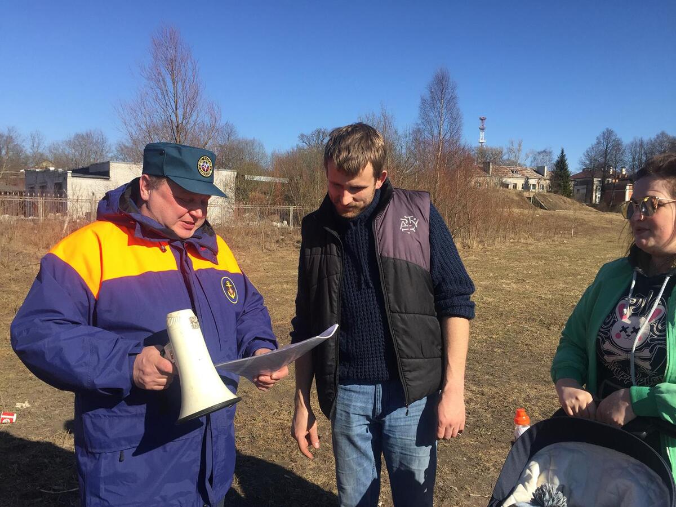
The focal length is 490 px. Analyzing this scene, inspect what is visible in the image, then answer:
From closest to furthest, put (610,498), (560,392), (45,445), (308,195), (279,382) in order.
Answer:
(610,498)
(560,392)
(45,445)
(279,382)
(308,195)

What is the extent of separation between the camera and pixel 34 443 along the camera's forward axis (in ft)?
13.0

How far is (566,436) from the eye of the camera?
1746mm

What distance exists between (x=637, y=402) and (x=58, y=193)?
26464 mm

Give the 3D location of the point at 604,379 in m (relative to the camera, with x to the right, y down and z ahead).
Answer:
(1.02, 0.48, 1.87)

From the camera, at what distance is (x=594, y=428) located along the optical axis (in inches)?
65.9

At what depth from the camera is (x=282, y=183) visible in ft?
86.5

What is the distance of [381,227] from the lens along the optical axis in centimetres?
207

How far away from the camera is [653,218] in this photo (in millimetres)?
1710

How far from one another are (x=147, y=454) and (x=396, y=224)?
131 centimetres

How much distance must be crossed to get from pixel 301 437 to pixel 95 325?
1.08m

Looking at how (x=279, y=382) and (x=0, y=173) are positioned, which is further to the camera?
(x=0, y=173)

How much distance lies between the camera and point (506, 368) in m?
5.85

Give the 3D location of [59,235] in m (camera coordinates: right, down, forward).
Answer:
(-8.28, -0.55, 14.59)

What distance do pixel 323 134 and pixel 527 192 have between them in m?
23.9

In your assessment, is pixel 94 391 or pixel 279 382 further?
pixel 279 382

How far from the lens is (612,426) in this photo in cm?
161

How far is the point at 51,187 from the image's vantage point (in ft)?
113

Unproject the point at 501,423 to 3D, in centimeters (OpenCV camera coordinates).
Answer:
(147, 153, 440)

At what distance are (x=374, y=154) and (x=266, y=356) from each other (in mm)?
894

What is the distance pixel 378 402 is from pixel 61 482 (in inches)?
106

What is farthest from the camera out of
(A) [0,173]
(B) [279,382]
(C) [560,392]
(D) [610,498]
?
(A) [0,173]

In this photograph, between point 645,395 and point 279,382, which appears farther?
point 279,382
